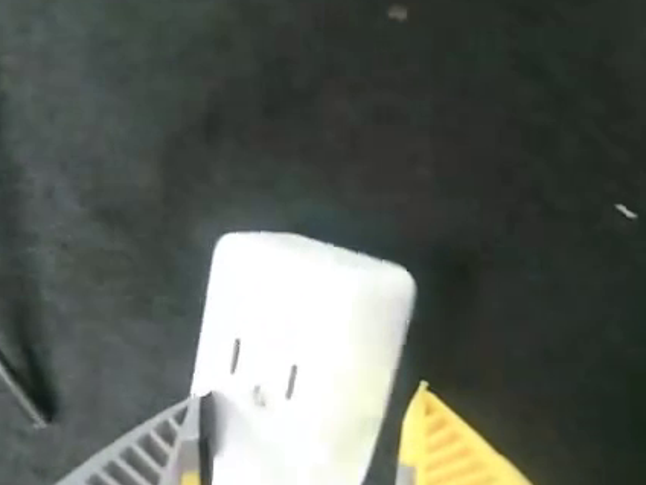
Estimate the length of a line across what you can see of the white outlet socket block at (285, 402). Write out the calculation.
Actual span ≈ 3.5 cm
Endpoints: (193, 379), (379, 426)
Apparent span = √((379 − 193)² + (426 − 379)²) = 192 px
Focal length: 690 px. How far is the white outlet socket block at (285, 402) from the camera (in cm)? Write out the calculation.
Distance = focal length × actual span / apparent span = 690 × 3.5 / 192 = 12.6 cm
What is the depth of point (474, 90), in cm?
12.1
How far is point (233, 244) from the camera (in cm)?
12.7
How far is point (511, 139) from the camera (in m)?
0.122
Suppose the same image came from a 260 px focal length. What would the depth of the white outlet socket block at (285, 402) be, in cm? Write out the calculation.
Distance = focal length × actual span / apparent span = 260 × 3.5 / 192 = 4.7 cm
